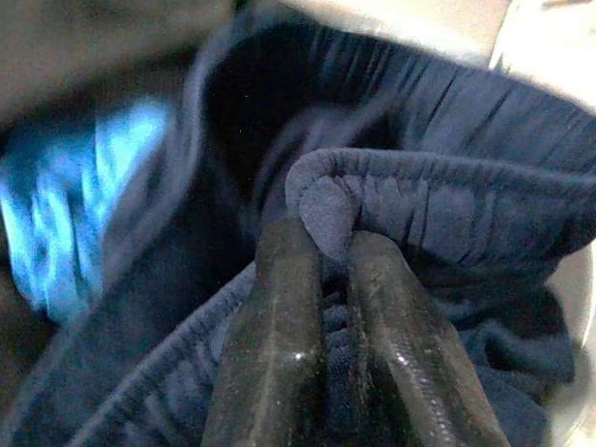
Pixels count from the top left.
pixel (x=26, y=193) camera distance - 16.5 cm
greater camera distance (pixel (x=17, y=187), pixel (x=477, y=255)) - pixel (x=17, y=187)
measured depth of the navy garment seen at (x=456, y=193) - 10.1 cm
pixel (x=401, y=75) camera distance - 15.5 cm
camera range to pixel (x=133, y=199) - 11.8 cm
